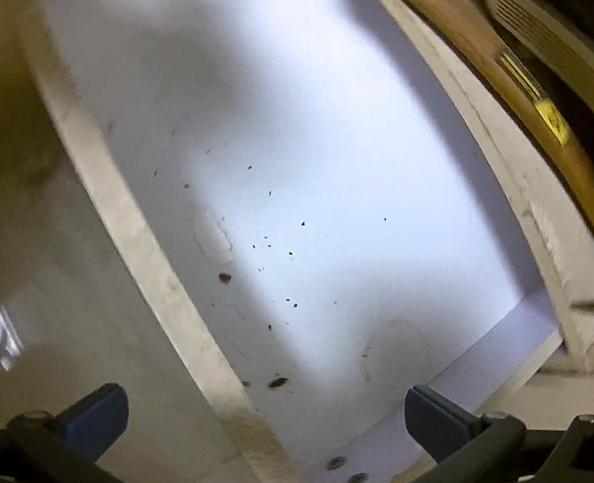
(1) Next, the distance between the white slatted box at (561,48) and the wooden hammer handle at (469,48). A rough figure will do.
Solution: about 67 mm
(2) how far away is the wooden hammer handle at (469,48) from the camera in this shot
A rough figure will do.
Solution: about 216 mm
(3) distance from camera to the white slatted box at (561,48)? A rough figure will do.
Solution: about 212 mm
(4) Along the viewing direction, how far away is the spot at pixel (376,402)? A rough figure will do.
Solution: about 269 mm
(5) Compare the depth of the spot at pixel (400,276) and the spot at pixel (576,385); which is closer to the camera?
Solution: the spot at pixel (576,385)
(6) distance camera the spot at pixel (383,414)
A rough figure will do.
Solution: about 270 mm
